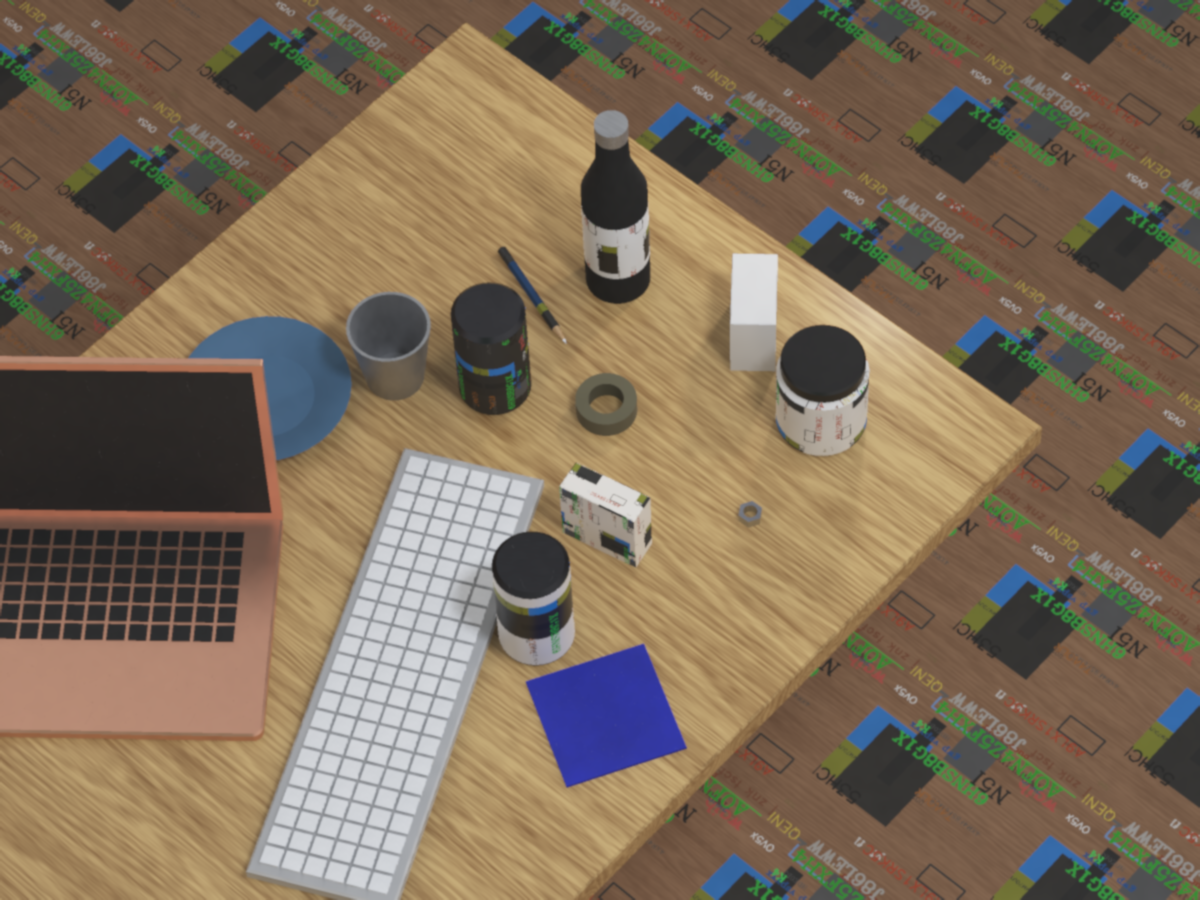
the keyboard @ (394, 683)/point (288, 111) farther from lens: Point (288, 111)
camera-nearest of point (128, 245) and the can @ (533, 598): The can @ (533, 598)
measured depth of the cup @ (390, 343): 3.43 metres
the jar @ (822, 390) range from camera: 3.29 metres
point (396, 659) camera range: 3.26 metres
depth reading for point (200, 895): 3.16 metres
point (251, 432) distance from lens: 3.26 metres
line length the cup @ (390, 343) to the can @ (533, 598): 0.37 metres
